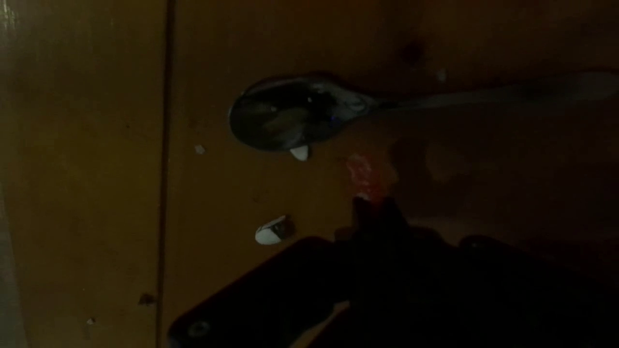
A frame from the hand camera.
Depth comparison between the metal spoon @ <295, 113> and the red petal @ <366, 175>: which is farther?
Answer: the red petal
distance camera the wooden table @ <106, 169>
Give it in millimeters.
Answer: 173 millimeters
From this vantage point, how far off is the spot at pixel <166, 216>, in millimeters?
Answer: 185 millimeters
